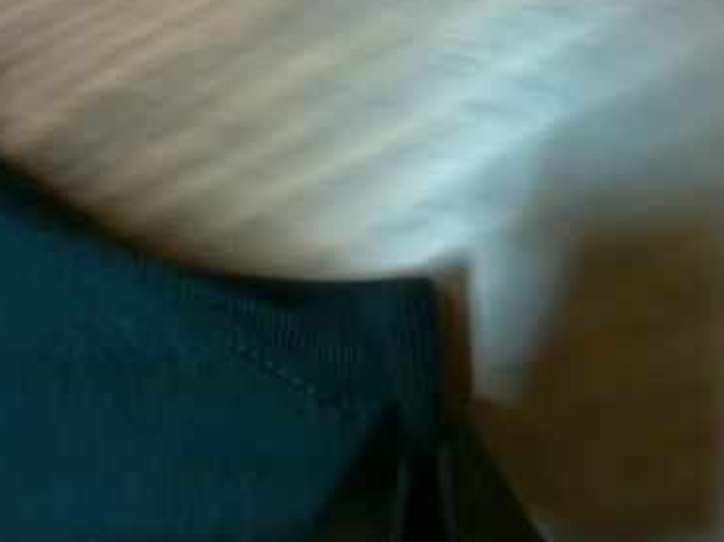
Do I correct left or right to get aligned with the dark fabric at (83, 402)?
With the gripper as reference, the dark fabric at (83, 402) sits to the left.
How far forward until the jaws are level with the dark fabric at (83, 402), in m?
The along-axis distance from the fingertips to the dark fabric at (83, 402) works out to 0.022 meters.
